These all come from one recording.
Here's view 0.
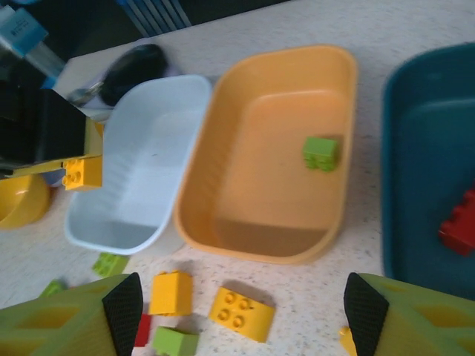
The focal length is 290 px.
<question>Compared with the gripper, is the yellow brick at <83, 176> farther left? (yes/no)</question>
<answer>Yes</answer>
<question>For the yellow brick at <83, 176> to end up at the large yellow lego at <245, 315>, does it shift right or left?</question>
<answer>Right</answer>
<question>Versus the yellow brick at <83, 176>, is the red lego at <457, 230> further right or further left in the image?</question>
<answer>Right</answer>
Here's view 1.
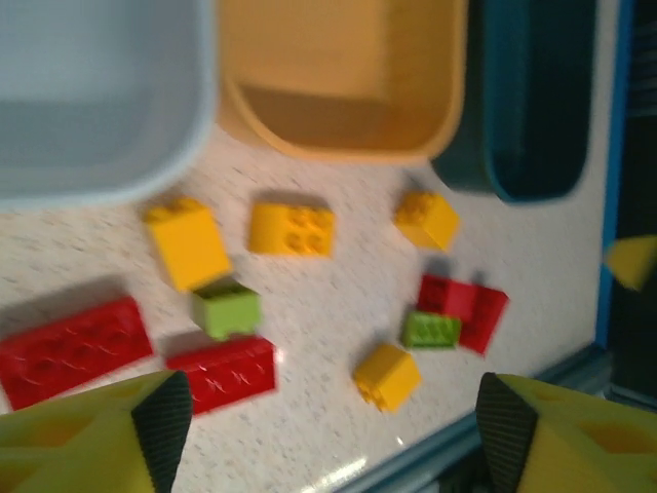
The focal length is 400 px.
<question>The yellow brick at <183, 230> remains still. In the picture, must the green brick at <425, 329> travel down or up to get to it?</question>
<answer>Up</answer>
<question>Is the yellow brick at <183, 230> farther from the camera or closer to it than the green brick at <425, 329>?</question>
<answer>Closer</answer>
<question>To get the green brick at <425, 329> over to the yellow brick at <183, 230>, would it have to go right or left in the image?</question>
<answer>Left</answer>
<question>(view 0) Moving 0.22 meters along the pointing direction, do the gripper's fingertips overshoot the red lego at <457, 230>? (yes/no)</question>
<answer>Yes</answer>
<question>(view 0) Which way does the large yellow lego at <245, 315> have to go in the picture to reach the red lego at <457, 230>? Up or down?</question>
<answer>Up</answer>
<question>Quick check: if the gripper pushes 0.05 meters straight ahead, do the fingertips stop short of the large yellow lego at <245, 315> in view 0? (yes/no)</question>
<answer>Yes</answer>
